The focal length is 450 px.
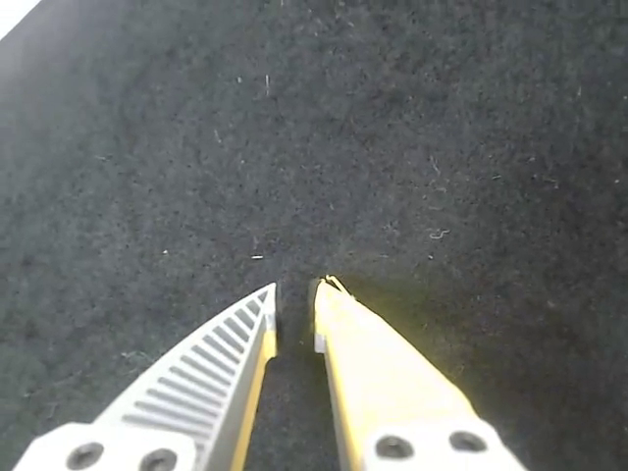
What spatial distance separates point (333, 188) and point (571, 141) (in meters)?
0.072

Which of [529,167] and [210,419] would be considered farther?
[529,167]

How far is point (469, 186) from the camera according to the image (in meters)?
0.133

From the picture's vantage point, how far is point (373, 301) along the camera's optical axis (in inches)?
5.34

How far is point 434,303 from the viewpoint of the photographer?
0.446 ft

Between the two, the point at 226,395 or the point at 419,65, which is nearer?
the point at 226,395

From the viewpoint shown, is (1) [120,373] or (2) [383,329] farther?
(1) [120,373]

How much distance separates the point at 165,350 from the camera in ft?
0.446

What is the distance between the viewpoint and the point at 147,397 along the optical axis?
8.6cm

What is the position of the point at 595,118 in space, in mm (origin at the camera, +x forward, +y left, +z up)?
(132, -86, 33)

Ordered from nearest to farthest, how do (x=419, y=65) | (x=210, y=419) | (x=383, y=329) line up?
(x=210, y=419) → (x=383, y=329) → (x=419, y=65)

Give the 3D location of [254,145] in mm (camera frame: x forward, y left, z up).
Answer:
(131, 14, 25)

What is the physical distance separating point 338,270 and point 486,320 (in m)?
0.048

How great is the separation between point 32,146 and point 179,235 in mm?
49

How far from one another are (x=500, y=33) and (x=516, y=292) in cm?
7.7

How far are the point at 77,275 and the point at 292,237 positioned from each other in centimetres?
6.6

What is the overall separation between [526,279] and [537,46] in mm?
69

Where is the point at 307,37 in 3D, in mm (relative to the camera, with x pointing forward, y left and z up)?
(129, -1, 55)

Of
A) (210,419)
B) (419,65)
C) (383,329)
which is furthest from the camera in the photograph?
(419,65)

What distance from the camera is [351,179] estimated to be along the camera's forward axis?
0.132 metres

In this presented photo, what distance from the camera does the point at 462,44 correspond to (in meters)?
0.130

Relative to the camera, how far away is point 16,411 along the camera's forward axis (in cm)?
13.7

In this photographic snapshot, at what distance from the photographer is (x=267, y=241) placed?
0.439 feet
